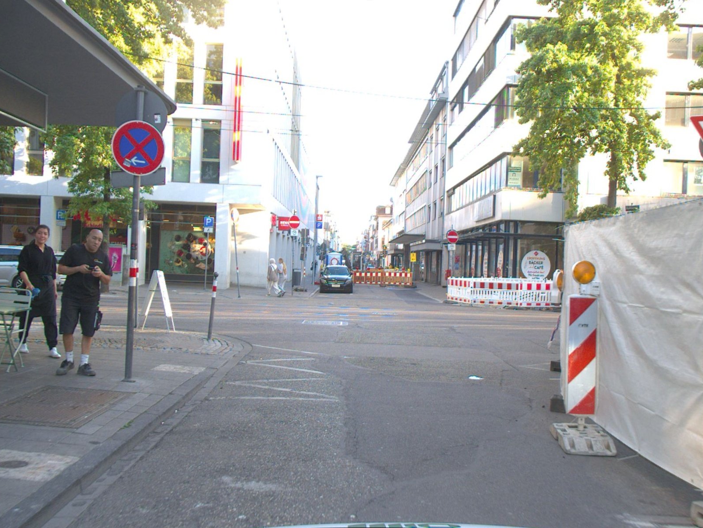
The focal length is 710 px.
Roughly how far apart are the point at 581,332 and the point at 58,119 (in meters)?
9.17

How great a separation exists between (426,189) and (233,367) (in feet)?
185

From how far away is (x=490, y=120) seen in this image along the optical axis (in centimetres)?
3715

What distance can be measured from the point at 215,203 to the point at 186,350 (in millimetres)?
21945

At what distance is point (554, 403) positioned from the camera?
787cm

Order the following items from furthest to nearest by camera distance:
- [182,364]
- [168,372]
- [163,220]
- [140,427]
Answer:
[163,220]
[182,364]
[168,372]
[140,427]

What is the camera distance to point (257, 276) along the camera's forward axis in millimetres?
36424

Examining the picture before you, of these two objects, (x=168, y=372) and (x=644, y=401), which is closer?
(x=644, y=401)

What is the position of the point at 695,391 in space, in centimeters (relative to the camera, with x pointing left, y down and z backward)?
(-227, 80, -463)

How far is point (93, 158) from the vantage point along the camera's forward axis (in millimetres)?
27465

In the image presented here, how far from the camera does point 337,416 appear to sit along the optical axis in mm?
7372

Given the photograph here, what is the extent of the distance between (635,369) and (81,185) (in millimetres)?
27412

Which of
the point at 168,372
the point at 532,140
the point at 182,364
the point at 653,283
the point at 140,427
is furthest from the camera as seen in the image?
the point at 532,140

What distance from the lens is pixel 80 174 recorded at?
1077 inches

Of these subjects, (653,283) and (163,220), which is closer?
(653,283)

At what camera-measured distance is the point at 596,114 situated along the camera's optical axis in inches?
1057

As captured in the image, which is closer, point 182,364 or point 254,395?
point 254,395

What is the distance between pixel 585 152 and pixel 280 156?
18612 mm

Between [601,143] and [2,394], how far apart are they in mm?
24419

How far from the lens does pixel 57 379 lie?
8.19 metres

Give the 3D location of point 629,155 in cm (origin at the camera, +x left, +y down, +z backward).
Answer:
(-1143, -425, -2889)

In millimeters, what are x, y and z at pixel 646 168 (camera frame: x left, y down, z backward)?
(-14011, -4313, -33383)

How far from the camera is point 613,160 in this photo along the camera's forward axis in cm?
2933
